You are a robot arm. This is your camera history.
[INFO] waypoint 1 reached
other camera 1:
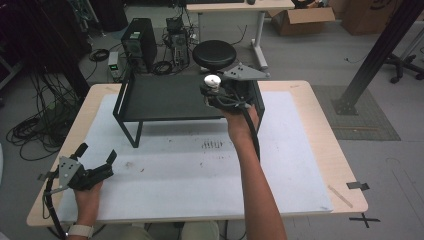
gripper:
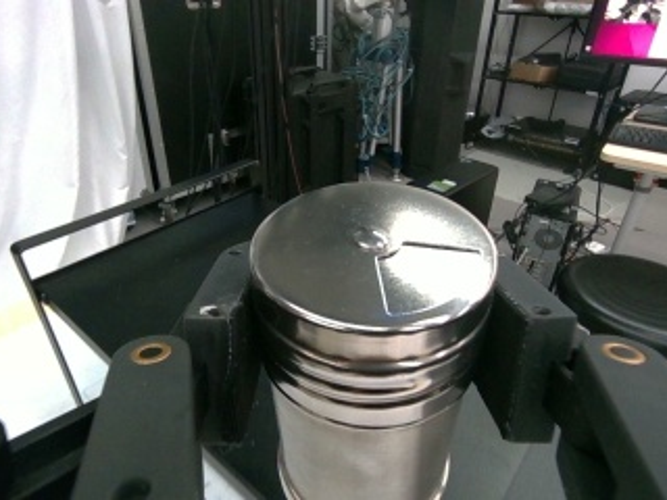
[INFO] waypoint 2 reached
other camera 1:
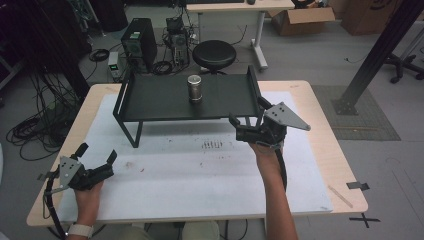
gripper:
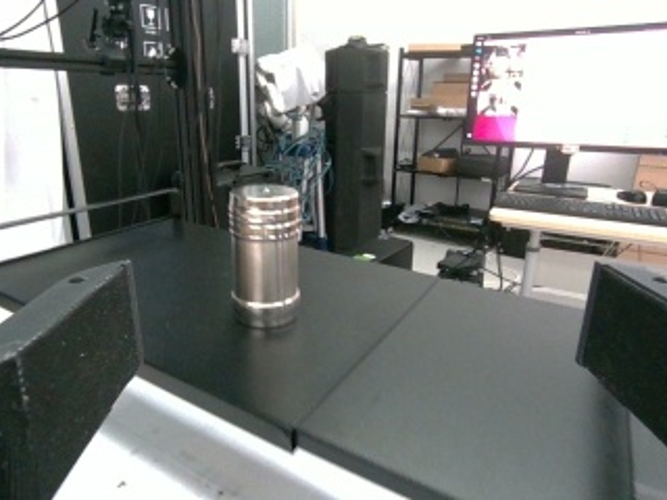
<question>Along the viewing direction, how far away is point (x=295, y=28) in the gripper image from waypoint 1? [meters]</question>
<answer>2.15 metres</answer>
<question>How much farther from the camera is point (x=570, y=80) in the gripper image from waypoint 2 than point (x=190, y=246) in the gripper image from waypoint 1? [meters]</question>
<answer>1.05 metres</answer>
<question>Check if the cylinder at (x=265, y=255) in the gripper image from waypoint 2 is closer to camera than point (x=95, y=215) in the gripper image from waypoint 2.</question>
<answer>yes</answer>
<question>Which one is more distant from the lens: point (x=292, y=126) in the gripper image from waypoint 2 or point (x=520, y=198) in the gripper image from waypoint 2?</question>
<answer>point (x=292, y=126) in the gripper image from waypoint 2</answer>
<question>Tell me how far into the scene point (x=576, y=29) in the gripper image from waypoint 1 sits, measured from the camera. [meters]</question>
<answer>2.65 metres</answer>
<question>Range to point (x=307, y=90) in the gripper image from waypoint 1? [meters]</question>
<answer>1.86 metres</answer>
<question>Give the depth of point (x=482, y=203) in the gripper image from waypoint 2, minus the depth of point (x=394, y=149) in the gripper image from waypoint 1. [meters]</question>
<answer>0.72 metres</answer>
